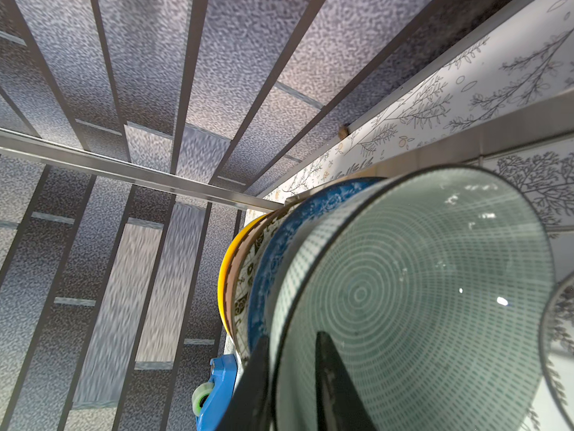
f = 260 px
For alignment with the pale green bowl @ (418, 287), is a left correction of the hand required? No
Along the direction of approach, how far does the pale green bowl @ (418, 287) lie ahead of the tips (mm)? 27
